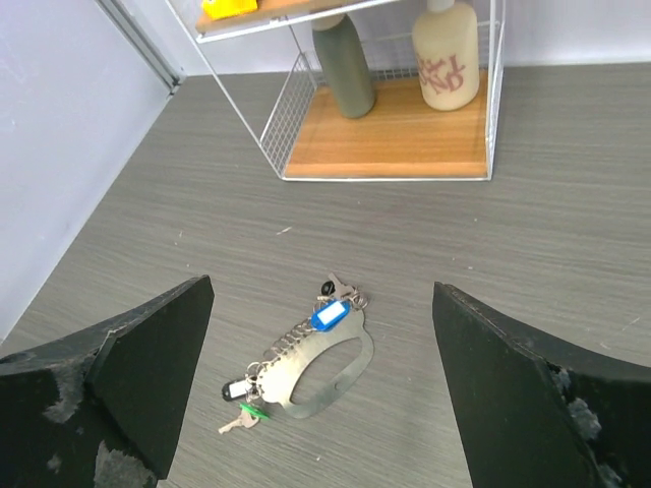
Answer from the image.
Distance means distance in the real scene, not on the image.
> I'd like to know the distance between the spot at pixel (x=539, y=318) and the spot at pixel (x=397, y=72).
42cm
> how far away is the spot at pixel (x=539, y=318) from the camera in this shot
39cm
> What is the Euclidean distance between the spot at pixel (x=67, y=255) and the spot at pixel (x=253, y=397)?
48cm
> Is the spot at pixel (x=397, y=72) at less than 30cm from the camera?
No
